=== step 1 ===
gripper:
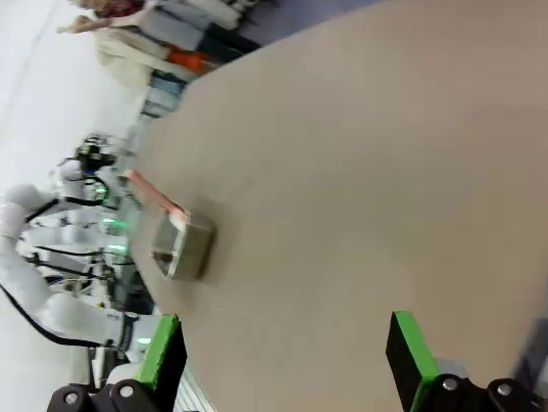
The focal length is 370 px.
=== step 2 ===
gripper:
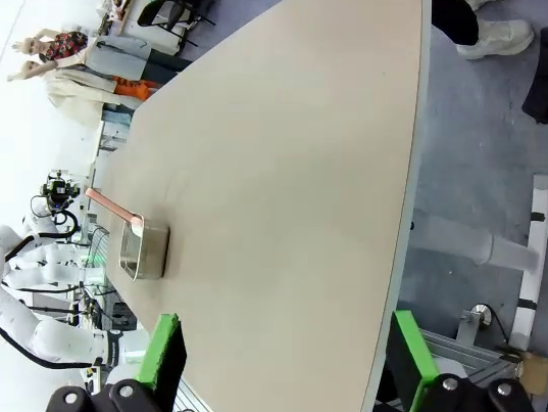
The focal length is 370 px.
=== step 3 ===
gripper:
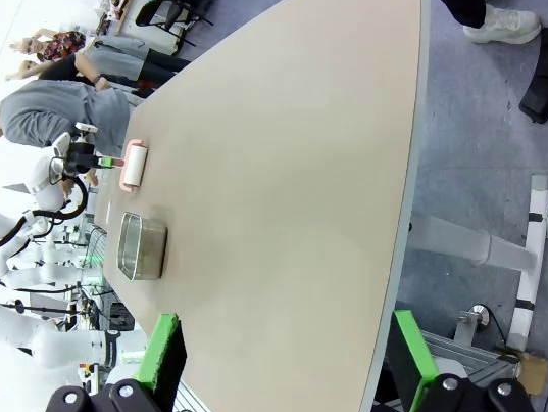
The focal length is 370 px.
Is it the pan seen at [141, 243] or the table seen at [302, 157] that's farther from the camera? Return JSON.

{"answer": "pan"}

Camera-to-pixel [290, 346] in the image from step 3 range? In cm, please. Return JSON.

{"answer_cm": 35.2}

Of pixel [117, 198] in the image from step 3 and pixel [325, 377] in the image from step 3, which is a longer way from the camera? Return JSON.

{"answer": "pixel [117, 198] in the image from step 3"}

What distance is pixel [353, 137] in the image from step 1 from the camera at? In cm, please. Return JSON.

{"answer_cm": 39.5}

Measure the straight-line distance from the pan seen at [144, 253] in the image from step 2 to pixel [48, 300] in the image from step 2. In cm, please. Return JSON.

{"answer_cm": 235.5}

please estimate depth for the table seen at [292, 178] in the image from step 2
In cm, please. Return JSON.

{"answer_cm": 39.9}

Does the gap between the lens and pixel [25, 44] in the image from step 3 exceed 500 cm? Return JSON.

{"answer": false}

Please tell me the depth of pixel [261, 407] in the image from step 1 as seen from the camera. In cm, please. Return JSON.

{"answer_cm": 39.0}

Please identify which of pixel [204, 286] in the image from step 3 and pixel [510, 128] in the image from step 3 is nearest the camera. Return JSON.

{"answer": "pixel [204, 286] in the image from step 3"}

